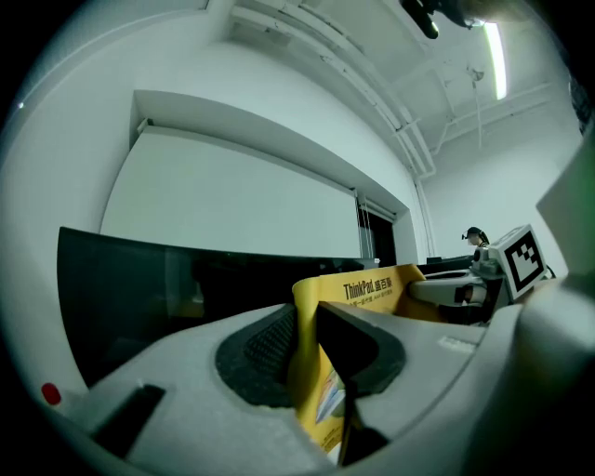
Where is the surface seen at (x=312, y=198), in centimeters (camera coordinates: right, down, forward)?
(5.9, -20.3, 73.3)

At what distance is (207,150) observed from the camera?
18.25 inches

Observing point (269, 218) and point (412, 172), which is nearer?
point (269, 218)

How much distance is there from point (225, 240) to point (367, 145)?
1.308 m

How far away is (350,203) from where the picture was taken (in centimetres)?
93.1

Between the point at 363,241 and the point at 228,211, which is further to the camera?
the point at 363,241

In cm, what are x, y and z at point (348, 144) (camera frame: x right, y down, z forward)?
(30.7, -60.9, 80.9)

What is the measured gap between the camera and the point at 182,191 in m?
0.397

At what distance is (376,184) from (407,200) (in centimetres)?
78.1

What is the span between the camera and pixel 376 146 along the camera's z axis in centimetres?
121.2

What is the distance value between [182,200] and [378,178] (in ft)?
3.907

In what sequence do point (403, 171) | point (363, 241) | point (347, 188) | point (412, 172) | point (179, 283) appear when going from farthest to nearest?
point (412, 172)
point (403, 171)
point (363, 241)
point (347, 188)
point (179, 283)

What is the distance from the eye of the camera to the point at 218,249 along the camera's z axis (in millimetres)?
440

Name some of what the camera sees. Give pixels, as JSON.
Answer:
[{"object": "yellow sheet", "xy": [311, 373]}]

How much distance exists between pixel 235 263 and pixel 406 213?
1.738 metres

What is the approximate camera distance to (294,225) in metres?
0.632

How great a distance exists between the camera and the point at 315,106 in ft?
2.384

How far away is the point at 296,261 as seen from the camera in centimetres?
21.1
